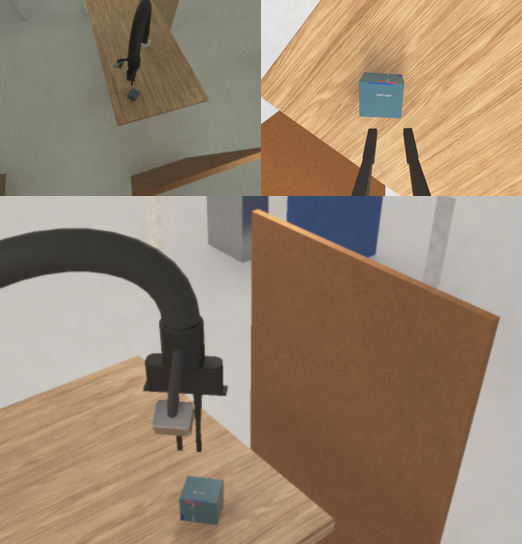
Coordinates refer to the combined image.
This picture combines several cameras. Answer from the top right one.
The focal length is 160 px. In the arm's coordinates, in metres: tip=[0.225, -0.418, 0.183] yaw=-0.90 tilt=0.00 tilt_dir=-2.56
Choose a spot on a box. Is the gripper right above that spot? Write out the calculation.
Box: at (381, 95)
Going straight down, the gripper lands at: (389, 92)
Gap right in the picture ≈ -0.012 m
Gap up in the picture ≈ -0.006 m
Picture right, in the arm's axes = (cos(yaw), sin(yaw)) = (cos(-0.90), sin(-0.90)) = (0.622, -0.783)
Picture up, in the arm's axes = (-sin(yaw), cos(yaw)) = (0.783, 0.622)
Move = gap right × picture right + gap up × picture up = -0.012 × (0.622, -0.783) + (-0.006) × (0.783, 0.622) = (-0.012, 0.006) m
Goal = tip + move = (0.225, -0.418) + (-0.012, 0.006) = (0.213, -0.412) m
Length of the move = √((-0.012)² + 0.006²) = 0.013 m
Lined up (within 0.02 m)? 0.013 < 0.02, so yes
